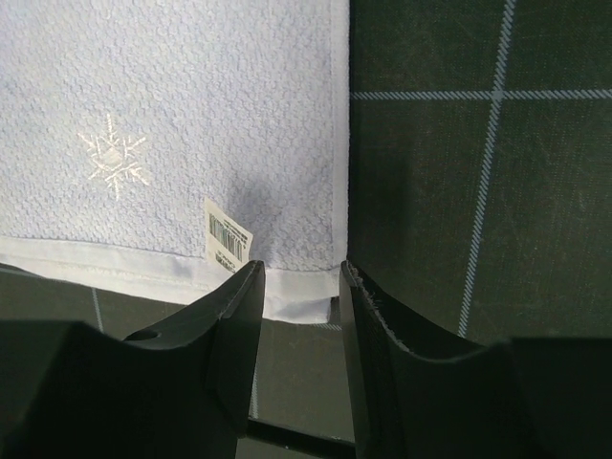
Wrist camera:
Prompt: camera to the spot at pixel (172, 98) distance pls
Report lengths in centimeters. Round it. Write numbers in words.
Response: Seventeen centimetres.

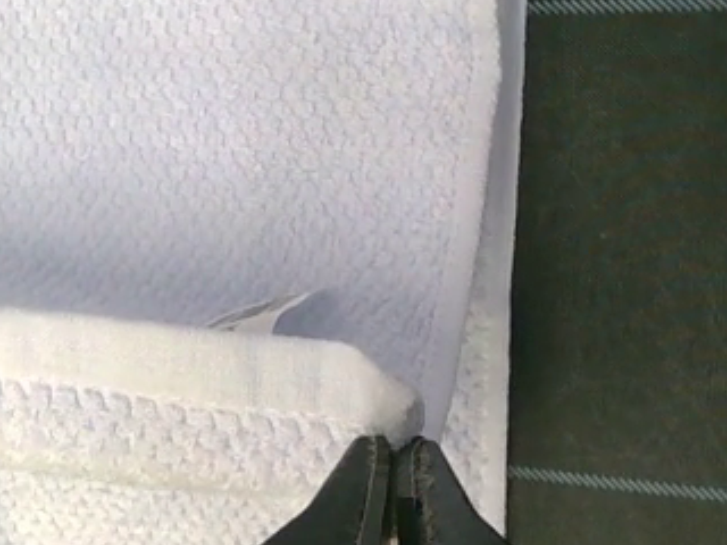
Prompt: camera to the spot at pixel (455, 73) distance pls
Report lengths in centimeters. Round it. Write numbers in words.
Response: Twenty centimetres.

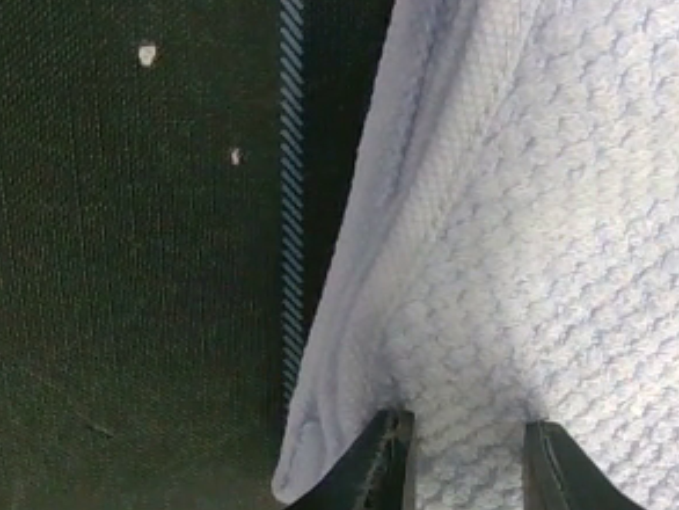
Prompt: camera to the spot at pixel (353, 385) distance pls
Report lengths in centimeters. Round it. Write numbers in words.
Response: Fourteen centimetres.

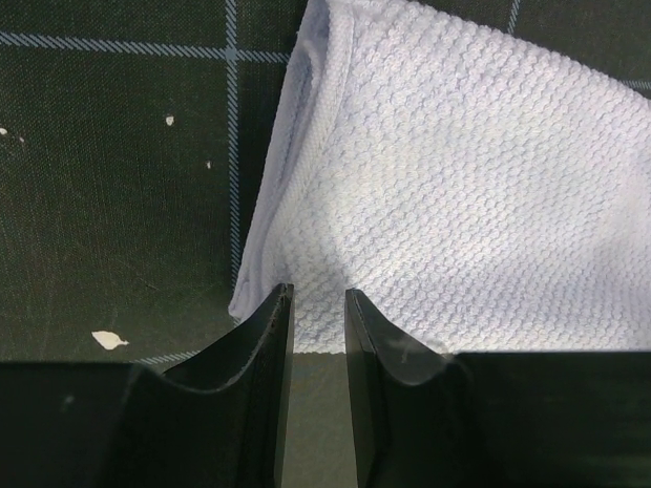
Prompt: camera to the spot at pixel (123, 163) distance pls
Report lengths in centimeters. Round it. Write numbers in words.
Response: Thirteen centimetres.

